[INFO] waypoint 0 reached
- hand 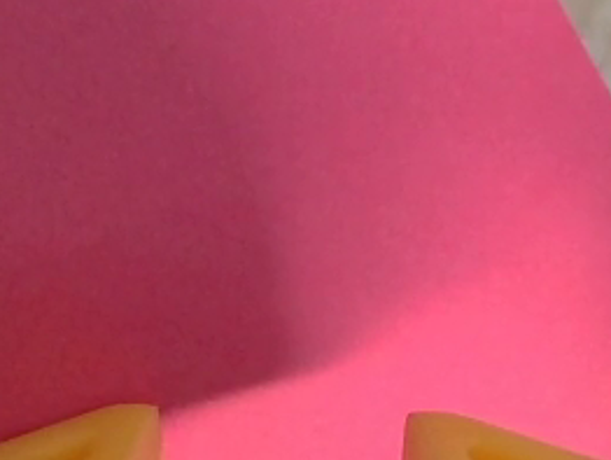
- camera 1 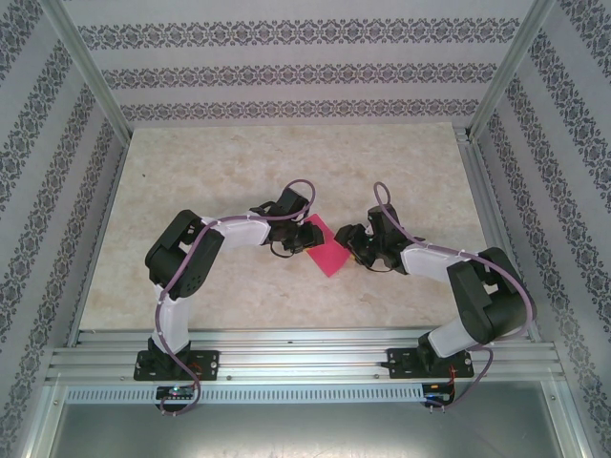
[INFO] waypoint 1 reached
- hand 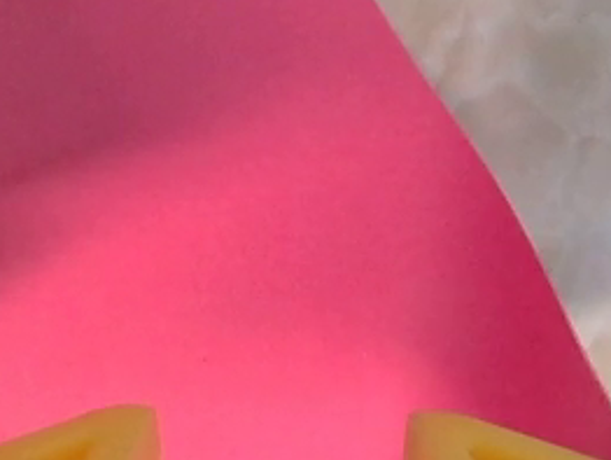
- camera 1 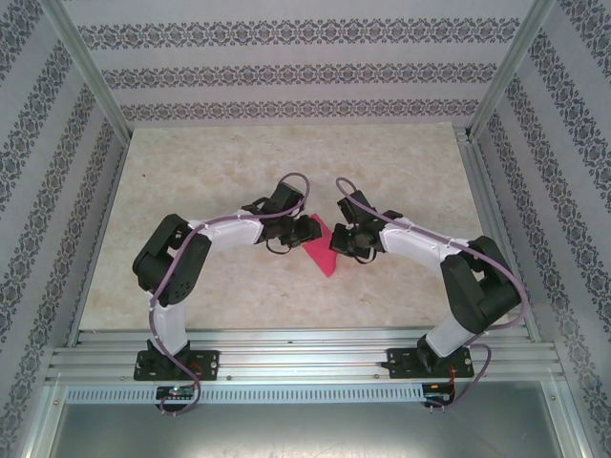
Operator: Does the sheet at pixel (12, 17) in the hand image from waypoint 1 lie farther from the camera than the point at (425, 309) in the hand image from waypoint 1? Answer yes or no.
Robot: No
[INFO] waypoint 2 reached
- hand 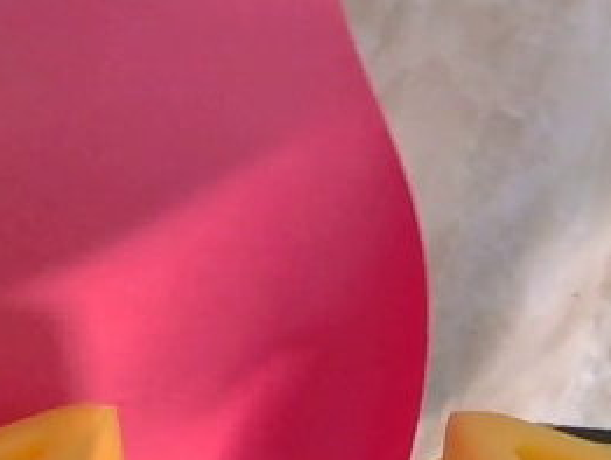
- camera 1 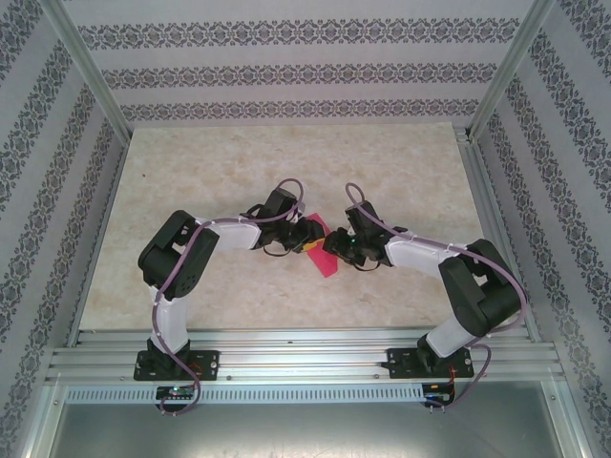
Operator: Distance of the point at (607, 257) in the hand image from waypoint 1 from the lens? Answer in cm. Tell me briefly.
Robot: 20.6 cm.
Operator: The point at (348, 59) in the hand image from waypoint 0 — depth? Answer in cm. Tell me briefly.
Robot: Roughly 9.5 cm from the viewpoint.
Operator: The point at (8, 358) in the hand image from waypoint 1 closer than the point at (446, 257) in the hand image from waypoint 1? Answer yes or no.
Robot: Yes
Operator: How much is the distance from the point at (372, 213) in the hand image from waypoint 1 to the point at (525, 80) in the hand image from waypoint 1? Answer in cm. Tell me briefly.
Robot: Best guess: 4.3 cm.
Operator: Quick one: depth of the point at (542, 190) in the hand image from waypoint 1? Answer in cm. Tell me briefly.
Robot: Maybe 18.3 cm.
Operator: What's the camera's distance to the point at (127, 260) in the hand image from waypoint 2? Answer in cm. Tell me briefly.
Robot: Roughly 10.2 cm from the viewpoint.
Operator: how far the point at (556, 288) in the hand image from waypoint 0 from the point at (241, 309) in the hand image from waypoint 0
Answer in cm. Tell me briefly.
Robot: Best guess: 5.6 cm.
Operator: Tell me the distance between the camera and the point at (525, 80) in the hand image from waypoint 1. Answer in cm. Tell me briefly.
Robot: Roughly 17.0 cm from the viewpoint.
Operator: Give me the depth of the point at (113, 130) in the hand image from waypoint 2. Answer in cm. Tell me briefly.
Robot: It's about 9.4 cm away.
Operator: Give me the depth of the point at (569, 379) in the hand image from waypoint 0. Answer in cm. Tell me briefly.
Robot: Roughly 14.4 cm from the viewpoint.
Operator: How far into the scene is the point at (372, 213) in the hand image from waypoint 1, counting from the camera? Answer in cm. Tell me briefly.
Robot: Looks like 15.3 cm.
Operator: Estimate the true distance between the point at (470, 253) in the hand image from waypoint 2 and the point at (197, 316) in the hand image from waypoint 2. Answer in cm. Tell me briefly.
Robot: The distance is about 9.0 cm.
